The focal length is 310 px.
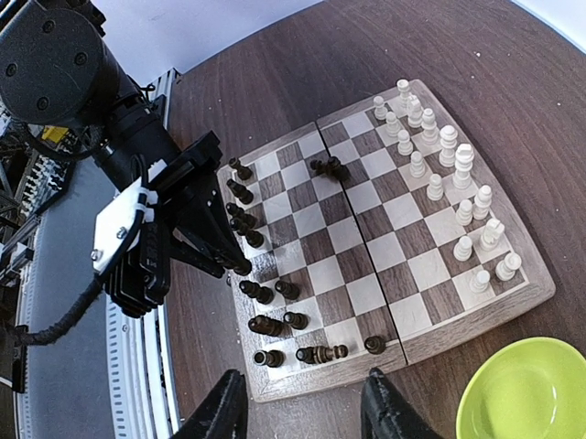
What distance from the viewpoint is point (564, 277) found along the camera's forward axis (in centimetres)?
21.0

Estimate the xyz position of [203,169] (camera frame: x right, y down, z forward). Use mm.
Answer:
(-67, -34, 213)

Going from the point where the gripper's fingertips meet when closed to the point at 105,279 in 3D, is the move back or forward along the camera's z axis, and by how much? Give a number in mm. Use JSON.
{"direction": "forward", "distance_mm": 38}

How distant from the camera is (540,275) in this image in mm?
203

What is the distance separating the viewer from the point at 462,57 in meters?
0.36

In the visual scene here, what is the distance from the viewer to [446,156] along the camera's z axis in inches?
10.62

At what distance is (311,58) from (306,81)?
0.206 feet

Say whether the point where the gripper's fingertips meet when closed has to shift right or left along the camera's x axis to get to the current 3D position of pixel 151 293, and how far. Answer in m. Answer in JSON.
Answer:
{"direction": "left", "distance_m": 0.073}

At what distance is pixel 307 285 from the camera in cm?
28.3

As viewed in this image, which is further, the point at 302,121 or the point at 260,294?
the point at 302,121

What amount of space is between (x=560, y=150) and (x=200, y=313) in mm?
458

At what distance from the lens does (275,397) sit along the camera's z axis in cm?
24.6

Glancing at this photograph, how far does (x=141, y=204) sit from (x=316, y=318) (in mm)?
181

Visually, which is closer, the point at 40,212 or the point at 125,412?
the point at 125,412

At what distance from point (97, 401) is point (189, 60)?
0.74m

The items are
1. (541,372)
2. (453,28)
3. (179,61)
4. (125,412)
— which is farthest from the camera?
(179,61)

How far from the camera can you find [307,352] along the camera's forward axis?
0.23 m

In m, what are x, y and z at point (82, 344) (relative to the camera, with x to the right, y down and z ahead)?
(-0.352, 0.209, 0.397)

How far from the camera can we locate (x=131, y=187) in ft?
0.53

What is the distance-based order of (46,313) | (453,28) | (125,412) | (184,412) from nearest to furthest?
(184,412) < (125,412) < (453,28) < (46,313)

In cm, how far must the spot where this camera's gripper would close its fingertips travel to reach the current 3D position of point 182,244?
16.2

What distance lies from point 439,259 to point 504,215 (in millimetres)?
75

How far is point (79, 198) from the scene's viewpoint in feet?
1.95

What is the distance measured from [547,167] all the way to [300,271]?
287 millimetres

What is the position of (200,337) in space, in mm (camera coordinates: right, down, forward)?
(-113, 139, 330)

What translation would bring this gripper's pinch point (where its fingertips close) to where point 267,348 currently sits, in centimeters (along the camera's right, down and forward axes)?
(-2.9, 6.7, 17.8)

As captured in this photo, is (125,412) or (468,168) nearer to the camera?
(468,168)
